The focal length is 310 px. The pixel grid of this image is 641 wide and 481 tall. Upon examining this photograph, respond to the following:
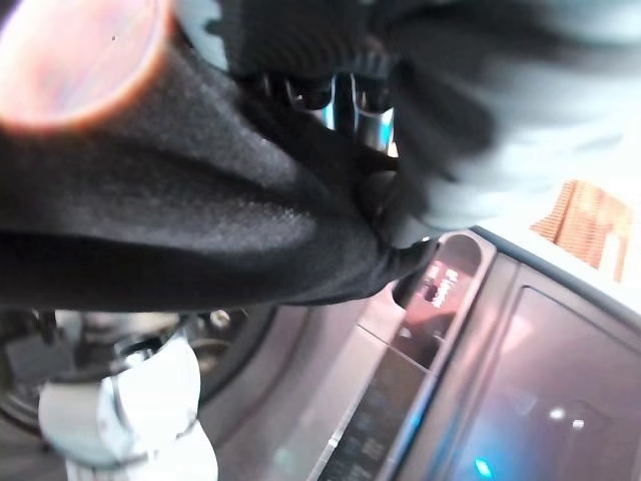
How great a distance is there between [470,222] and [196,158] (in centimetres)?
7.2

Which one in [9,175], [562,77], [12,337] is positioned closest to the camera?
[562,77]

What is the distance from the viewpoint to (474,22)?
0.144 ft

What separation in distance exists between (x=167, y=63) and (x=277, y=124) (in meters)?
0.028

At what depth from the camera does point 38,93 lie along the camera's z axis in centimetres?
6.4

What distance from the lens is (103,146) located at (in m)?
0.070

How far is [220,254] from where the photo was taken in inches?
3.10

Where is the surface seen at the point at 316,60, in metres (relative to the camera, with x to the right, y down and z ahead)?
(-0.002, -0.044, 0.070)

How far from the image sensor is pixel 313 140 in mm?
98

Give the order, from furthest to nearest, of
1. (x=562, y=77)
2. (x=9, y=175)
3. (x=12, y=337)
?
(x=12, y=337) > (x=9, y=175) > (x=562, y=77)

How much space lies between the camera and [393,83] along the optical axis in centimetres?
6.4

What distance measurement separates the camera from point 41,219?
66 mm

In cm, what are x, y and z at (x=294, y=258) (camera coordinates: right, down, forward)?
(-0.9, 0.0, 8.8)

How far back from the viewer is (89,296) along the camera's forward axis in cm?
6.9

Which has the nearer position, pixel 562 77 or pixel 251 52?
pixel 562 77

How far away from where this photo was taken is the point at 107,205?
0.070m

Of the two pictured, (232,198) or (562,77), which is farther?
(232,198)

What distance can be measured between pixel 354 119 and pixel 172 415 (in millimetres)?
203

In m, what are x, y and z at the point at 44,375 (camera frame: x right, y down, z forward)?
(-0.145, 0.060, 0.161)

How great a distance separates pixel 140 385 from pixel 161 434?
0.041m

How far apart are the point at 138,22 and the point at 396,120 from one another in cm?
5.7

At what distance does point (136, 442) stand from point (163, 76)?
20.2 cm

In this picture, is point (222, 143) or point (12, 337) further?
point (12, 337)
